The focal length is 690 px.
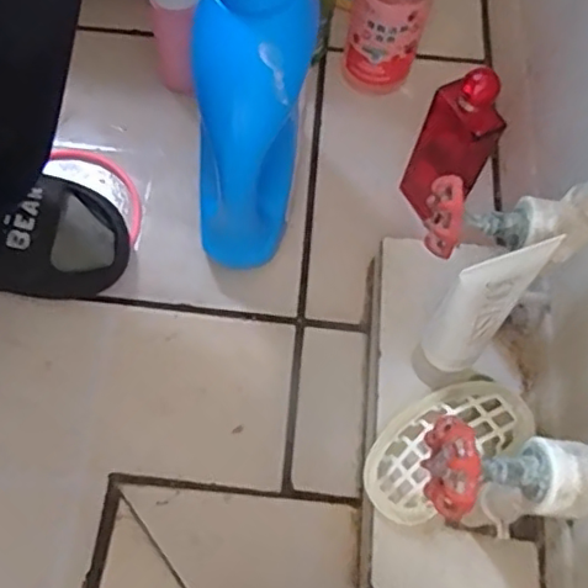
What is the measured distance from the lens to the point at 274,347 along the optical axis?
0.571 m

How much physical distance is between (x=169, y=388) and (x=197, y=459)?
6.0 centimetres

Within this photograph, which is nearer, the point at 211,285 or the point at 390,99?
the point at 211,285

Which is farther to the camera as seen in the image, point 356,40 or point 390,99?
point 390,99

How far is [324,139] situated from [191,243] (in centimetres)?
16.2

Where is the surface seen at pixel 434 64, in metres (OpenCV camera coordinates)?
(0.139, -0.229, 0.699)

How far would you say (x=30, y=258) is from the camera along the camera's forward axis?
21.38 inches

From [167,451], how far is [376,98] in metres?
0.390

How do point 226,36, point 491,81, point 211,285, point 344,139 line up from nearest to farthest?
point 226,36, point 491,81, point 211,285, point 344,139

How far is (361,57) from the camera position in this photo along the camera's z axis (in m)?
0.638

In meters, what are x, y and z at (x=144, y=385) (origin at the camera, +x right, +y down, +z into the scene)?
(-0.120, 0.073, 0.551)

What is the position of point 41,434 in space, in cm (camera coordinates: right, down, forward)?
(-19.7, 10.9, 53.1)

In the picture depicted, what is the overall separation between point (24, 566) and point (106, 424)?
0.113m

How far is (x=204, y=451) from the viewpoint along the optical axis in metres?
0.532

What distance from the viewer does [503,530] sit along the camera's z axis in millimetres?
447

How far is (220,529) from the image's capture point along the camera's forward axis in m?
0.512

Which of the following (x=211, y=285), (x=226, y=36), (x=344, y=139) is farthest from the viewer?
(x=344, y=139)

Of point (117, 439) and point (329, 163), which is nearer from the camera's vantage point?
point (117, 439)

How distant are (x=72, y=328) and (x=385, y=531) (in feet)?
0.948

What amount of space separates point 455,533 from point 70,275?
348 mm

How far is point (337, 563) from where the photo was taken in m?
0.511

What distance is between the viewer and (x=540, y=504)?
1.188 ft

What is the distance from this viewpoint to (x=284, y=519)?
51.8 cm
